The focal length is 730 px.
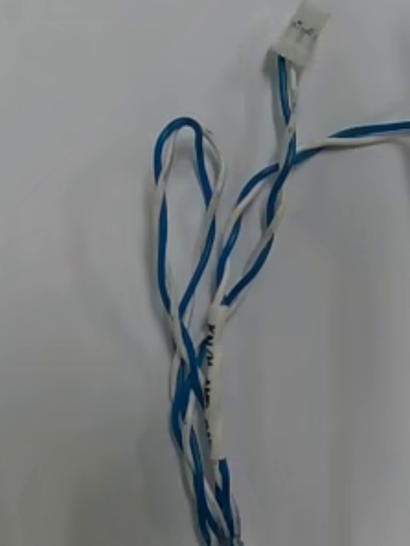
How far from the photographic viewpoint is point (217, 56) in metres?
0.11

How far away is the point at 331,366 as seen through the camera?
0.376 ft

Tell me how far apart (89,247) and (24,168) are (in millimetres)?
15

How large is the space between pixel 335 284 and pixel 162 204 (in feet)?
0.10

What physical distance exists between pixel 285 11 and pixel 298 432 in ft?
0.21

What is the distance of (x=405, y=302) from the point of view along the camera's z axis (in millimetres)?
115

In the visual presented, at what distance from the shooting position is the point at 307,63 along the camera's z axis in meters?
0.11

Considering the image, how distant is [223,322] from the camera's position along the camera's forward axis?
4.45 inches

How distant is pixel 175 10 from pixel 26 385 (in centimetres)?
6.0

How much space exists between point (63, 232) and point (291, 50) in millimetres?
43

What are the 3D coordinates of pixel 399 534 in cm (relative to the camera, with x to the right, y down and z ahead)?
(3.2, 4.3, 11.7)

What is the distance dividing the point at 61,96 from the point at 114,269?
27 mm

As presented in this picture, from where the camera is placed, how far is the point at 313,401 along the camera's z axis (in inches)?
4.52

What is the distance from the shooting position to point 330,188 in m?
0.11

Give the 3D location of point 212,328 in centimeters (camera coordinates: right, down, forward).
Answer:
(0.1, 0.9, 11.3)

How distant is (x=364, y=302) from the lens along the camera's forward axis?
114 mm

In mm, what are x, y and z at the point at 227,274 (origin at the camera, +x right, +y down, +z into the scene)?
(3, 0, 112)

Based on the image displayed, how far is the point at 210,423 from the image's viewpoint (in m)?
0.11
